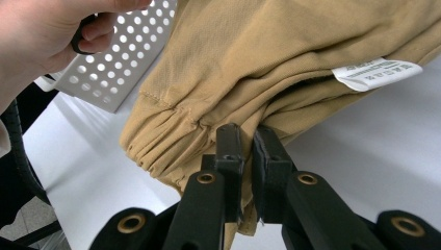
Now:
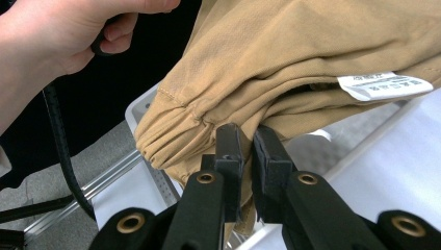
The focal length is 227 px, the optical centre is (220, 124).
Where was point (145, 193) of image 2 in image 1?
[56, 116]
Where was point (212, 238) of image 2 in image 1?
on the gripper
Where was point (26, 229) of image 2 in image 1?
out of view
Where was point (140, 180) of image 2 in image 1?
[53, 111]
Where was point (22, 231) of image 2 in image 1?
out of view
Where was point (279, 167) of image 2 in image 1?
on the gripper
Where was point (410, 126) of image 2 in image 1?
out of view
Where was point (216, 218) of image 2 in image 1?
on the gripper
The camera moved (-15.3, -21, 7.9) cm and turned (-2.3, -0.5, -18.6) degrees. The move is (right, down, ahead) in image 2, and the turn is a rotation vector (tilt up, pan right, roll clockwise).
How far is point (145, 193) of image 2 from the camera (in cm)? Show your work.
Match in image 1: (56, 116)
Lens distortion: small
Corrected for the turn = (56, 116) rotated by (2.3, 0.5, 18.6) degrees = (70, 55)
Parallax in y = 55 - 193 = -138 px
Pixels from centre = 55 - 124 = -69 px
Depth = (focal length * move down - pixels from centre * move ahead) / parallax = (227 * (-21) - (-69) * 7.9) / (-138) = (-4767 - (-545.1)) / (-138) = -4221.9 / (-138) = 30.6 cm
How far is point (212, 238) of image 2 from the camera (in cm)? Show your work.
Match in image 1: it moves with the camera, so can't triangulate
Depth: about 4.9 cm
